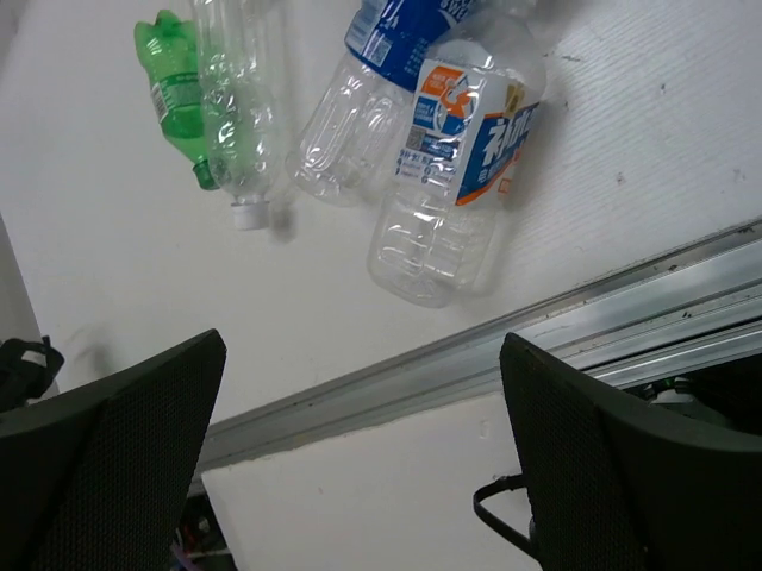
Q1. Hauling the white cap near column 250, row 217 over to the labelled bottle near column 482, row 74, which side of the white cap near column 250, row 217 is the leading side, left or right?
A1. right

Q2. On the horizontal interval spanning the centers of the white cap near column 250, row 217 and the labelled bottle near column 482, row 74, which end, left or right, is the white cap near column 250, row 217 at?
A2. left

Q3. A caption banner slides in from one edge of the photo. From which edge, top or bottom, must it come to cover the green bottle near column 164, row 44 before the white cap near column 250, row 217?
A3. top

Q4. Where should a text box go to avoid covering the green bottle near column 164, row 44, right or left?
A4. right

